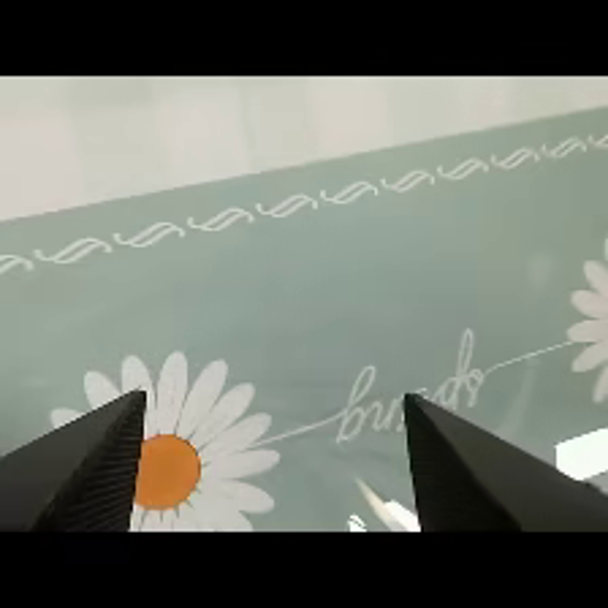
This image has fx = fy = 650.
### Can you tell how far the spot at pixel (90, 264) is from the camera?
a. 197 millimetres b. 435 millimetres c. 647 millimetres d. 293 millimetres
d

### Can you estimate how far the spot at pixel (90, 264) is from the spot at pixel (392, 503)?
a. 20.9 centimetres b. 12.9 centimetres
a

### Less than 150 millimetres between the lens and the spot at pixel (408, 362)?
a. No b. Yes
a

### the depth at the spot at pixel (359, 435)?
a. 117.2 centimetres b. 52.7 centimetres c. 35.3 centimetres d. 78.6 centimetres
c

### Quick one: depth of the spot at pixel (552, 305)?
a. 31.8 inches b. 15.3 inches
b

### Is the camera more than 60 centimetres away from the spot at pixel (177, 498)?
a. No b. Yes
a

